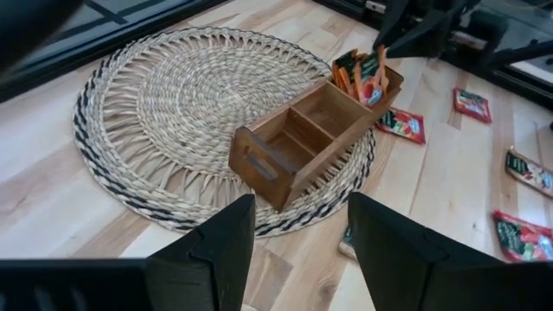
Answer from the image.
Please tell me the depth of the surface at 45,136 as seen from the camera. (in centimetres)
28.5cm
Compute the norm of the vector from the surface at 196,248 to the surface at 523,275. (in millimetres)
59mm
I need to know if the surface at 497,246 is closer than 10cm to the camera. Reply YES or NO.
NO
